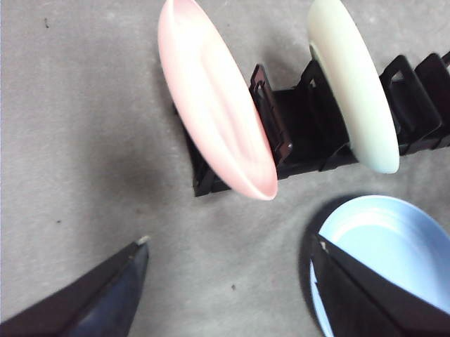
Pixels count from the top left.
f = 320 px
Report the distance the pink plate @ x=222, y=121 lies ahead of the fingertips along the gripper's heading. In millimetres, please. Roughly 207 mm ahead of the tips.
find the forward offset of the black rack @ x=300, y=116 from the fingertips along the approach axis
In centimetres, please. Roughly 30.3 cm.
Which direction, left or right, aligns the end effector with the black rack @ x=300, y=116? Confirmed: right.
